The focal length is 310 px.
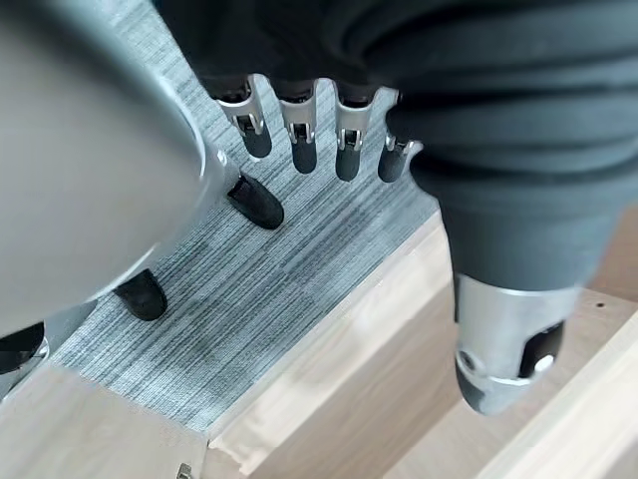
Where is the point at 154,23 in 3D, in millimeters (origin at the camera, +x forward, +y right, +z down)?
(523, -289, -387)

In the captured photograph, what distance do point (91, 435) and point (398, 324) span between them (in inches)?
21.26

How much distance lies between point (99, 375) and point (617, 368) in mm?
750

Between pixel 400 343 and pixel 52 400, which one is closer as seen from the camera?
pixel 52 400

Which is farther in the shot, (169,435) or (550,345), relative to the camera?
(169,435)

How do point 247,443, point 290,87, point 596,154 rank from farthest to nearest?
point 247,443
point 290,87
point 596,154

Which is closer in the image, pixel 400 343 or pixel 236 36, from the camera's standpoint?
pixel 236 36

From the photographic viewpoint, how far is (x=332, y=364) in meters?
0.617

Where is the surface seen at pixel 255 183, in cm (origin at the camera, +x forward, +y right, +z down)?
(56.8, -13.0, -13.2)

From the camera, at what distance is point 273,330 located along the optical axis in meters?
0.642

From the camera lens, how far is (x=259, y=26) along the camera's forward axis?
62 mm

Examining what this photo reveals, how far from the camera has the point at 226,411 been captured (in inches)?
25.02

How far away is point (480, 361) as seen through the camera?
72mm

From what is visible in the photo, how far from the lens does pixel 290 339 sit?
65.2 cm

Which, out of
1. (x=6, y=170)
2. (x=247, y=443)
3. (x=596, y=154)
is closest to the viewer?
(x=596, y=154)

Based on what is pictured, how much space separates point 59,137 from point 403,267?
57.4 centimetres

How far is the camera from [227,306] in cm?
61.6

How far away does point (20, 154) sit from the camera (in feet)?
0.276

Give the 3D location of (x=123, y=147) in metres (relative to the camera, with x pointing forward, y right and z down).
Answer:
(0.107, -0.070, -0.037)

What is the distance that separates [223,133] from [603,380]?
23.99 inches

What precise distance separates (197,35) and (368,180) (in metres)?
0.580

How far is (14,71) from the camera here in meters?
0.072

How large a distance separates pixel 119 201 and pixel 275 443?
0.624 meters
